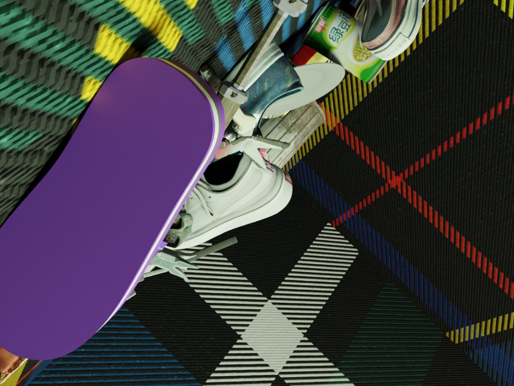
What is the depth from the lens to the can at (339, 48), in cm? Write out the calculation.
Opposite edges: (312, 19), (384, 65)
Actual size across the line of sight: about 12.4 cm
Apparent size = sqrt((384 - 312)^2 + (65 - 19)^2) = 85 px
Focal length: about 500 px
Depth = focal length * actual size / apparent size = 500 * 12.4 / 85 = 72.9 cm
